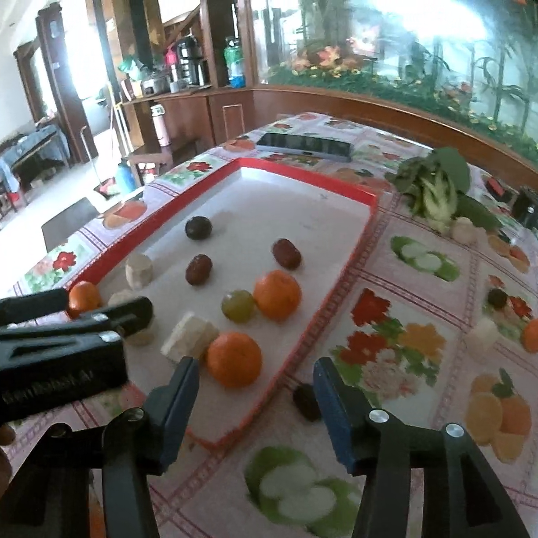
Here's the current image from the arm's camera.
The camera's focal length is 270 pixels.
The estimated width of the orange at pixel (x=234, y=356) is 3.6 centimetres.
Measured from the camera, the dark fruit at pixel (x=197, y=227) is 26.8 centimetres away.
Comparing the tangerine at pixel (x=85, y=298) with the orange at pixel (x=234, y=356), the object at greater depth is the tangerine.
